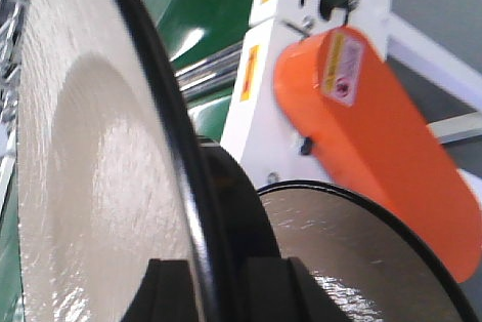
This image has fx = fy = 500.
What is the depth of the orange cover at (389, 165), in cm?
60.9
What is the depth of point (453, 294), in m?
0.250
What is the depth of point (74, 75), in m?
0.208
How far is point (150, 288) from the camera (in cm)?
9.8
